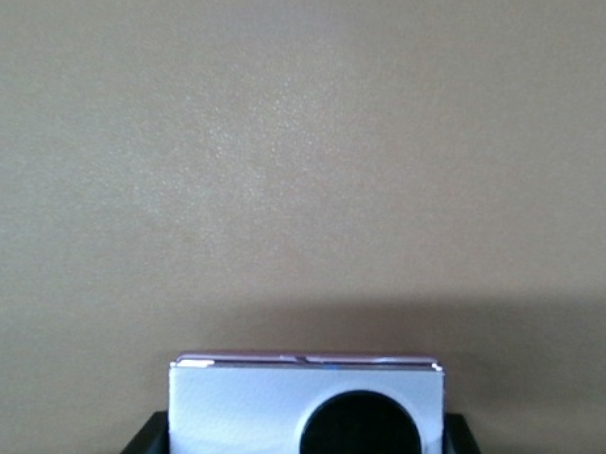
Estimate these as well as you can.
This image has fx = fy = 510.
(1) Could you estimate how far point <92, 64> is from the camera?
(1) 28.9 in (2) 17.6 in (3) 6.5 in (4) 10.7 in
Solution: (3) 6.5 in
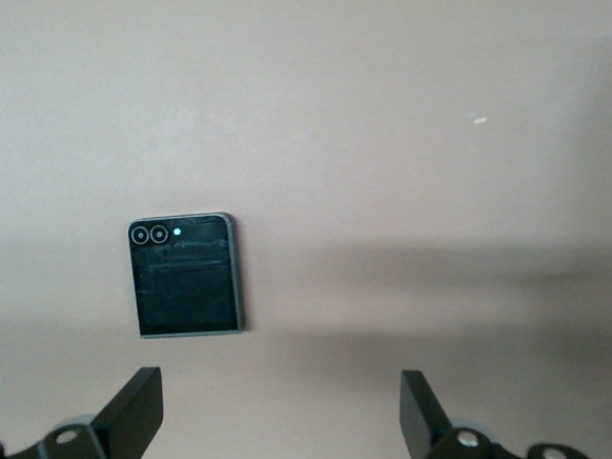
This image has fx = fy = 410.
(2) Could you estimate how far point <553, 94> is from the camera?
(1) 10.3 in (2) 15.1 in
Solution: (1) 10.3 in
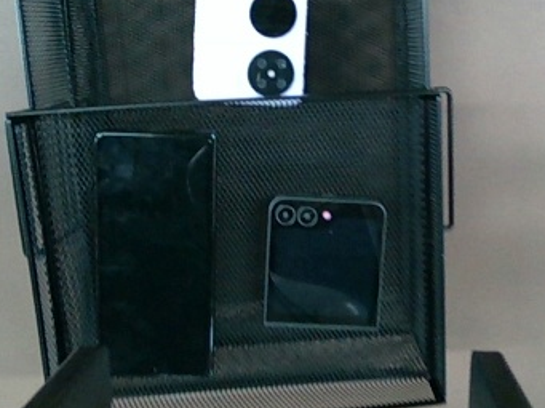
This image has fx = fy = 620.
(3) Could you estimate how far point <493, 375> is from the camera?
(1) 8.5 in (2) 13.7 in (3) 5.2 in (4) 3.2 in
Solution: (3) 5.2 in
